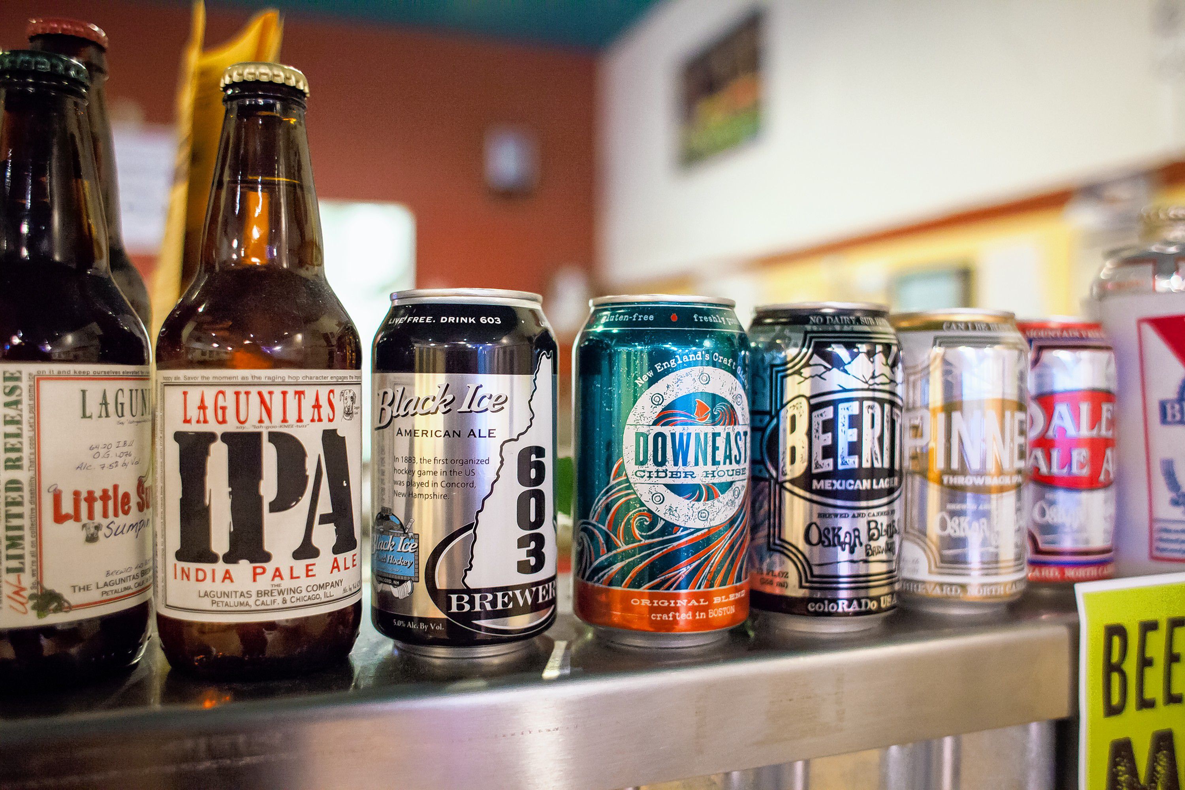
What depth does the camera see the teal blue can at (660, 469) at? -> 15.2 inches or so.
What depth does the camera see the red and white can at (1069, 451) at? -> 18.2 inches or so.
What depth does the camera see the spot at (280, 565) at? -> 14.0 inches or so.
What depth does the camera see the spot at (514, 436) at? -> 15.0 inches or so.
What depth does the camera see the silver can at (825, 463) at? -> 16.1 inches or so.
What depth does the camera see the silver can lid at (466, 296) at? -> 15.0 inches or so.
